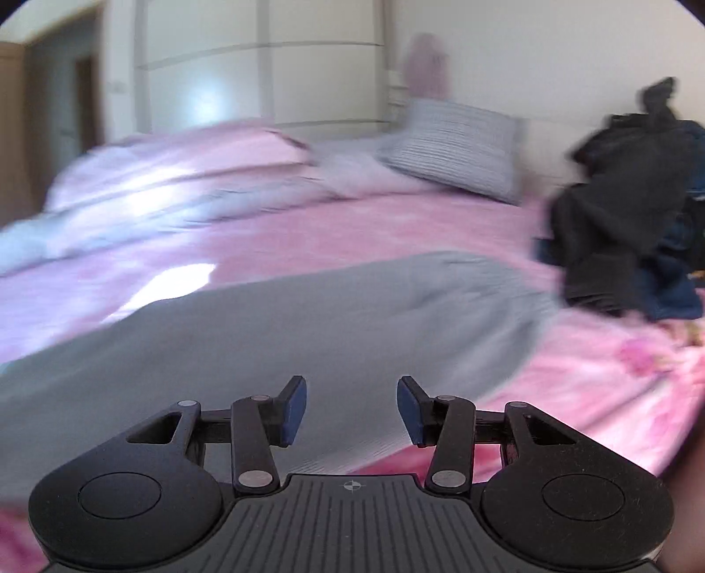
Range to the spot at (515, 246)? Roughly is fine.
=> ~55 cm.
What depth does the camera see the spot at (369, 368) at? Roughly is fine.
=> ~24 cm.
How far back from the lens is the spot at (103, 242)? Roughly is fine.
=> ~67 cm.
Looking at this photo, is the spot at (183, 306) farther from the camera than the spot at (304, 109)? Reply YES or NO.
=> NO.
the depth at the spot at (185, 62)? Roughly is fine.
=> ~154 cm.
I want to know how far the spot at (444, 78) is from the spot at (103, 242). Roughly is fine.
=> ~175 cm.
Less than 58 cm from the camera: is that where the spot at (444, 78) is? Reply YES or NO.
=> NO.
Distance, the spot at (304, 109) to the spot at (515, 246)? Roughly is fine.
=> ~198 cm.
